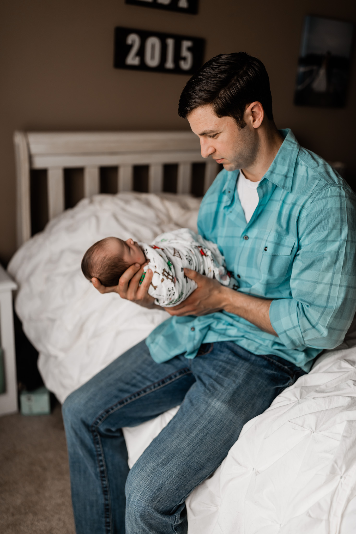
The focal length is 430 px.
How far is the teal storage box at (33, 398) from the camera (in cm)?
192.3
